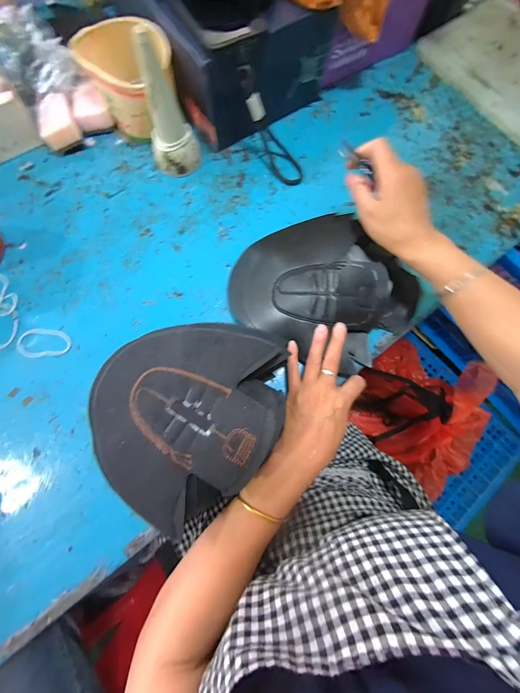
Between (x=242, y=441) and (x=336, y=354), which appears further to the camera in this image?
(x=336, y=354)

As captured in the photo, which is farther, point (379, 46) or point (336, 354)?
point (379, 46)

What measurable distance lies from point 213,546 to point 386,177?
41.8cm

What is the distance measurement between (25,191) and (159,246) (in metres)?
0.235

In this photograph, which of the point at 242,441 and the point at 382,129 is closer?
the point at 242,441

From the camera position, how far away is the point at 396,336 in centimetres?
35.9

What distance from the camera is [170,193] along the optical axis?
0.401 metres

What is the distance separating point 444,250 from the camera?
0.283m

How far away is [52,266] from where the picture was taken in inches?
14.74

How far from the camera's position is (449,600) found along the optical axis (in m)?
0.165

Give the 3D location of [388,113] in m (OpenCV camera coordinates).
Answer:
(0.220, -0.398, 0.448)

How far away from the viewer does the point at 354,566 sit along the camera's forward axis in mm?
203

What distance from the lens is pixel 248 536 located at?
0.819 feet

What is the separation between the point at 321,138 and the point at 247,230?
0.214m

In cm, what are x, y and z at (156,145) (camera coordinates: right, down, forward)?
(-15.0, -29.3, 38.2)

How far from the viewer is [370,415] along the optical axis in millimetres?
640

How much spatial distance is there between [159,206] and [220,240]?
11.2 cm

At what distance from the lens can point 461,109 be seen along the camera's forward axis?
1.461ft

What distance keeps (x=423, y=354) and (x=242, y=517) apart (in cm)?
73.5

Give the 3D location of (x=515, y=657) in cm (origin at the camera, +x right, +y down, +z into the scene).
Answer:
(13.4, 16.3, 13.8)

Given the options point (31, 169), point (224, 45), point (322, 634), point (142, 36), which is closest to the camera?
point (322, 634)

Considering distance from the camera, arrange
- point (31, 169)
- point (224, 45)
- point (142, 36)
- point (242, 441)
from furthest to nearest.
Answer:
point (31, 169) > point (224, 45) > point (142, 36) > point (242, 441)

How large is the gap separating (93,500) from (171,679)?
186mm
